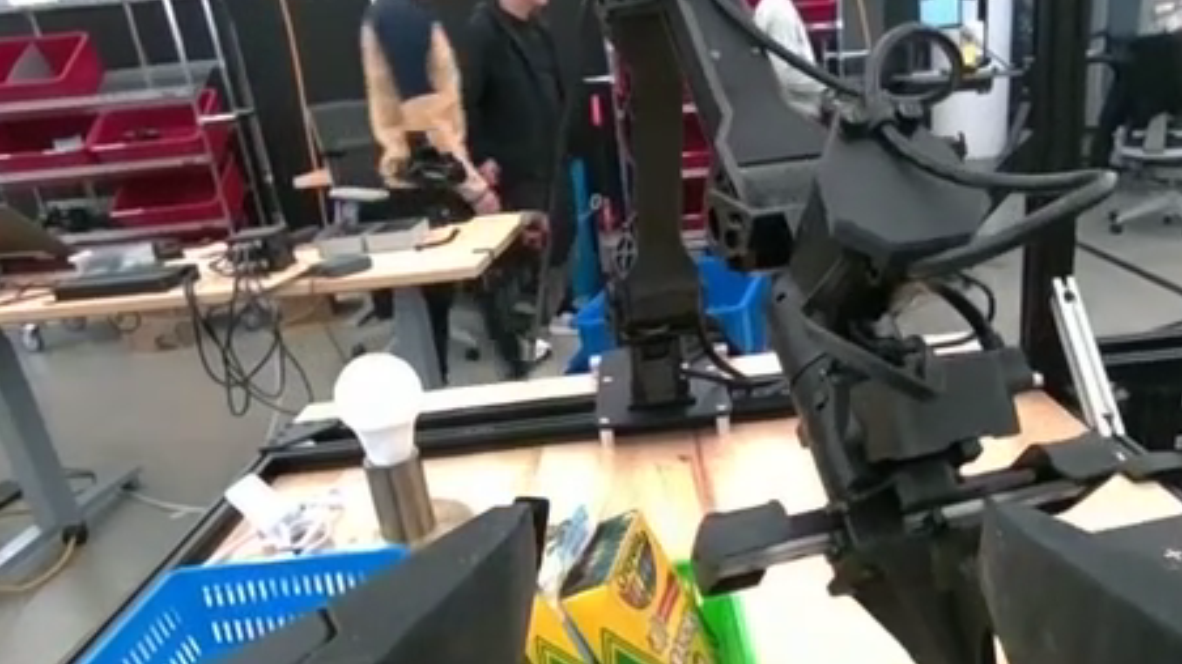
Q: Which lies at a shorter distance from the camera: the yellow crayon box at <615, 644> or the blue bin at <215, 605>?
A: yellow crayon box
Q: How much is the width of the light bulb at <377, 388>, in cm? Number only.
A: 5.5
